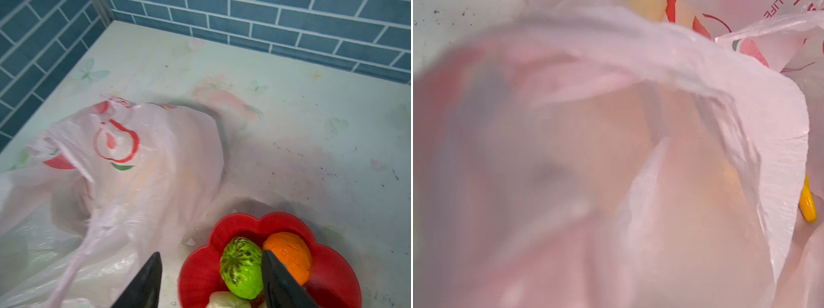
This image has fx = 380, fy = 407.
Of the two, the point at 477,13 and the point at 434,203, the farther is the point at 477,13.
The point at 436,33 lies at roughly 27.1 cm from the camera.
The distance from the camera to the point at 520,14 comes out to 30.1 cm.
